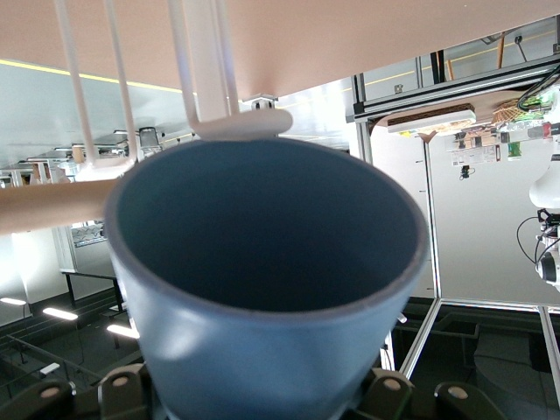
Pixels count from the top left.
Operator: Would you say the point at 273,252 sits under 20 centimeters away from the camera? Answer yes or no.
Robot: Yes.
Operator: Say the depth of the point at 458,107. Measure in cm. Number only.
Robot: 115.9
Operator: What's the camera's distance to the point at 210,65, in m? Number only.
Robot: 0.111
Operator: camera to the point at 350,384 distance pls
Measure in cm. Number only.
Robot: 8.0
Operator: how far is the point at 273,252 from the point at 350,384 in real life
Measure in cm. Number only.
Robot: 5.7
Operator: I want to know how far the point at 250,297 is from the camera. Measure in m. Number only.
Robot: 0.135
